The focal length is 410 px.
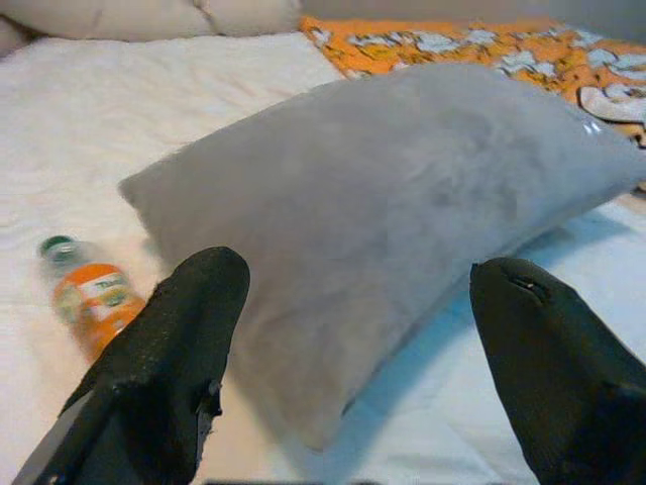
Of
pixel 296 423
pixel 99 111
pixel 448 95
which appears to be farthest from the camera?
pixel 99 111

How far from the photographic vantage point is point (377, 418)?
0.916 feet

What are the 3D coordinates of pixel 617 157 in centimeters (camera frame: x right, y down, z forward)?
(25.7, -7.7, 35.7)

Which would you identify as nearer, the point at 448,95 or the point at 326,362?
the point at 326,362

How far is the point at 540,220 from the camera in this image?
0.297m

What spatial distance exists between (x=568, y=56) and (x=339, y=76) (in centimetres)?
55.1

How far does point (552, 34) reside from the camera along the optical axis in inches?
42.66

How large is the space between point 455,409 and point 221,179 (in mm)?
227

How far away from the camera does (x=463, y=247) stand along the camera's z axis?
0.247 m

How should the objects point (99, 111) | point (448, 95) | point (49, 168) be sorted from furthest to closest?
point (99, 111), point (49, 168), point (448, 95)

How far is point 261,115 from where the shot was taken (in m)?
0.305

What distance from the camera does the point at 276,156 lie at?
26.9cm

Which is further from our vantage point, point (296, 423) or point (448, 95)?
point (448, 95)

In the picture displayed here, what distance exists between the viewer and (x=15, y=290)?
33.0 centimetres

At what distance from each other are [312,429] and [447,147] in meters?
0.193

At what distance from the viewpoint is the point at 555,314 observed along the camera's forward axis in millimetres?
71

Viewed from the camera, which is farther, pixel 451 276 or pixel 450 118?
pixel 450 118

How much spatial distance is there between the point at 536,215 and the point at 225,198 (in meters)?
0.219

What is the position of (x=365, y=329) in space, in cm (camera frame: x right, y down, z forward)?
(2.2, 4.6, 22.2)

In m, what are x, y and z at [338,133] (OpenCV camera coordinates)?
(0.009, -0.074, 0.274)

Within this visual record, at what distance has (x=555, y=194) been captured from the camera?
304mm

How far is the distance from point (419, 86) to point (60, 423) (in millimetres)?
325

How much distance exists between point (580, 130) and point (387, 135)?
186 mm
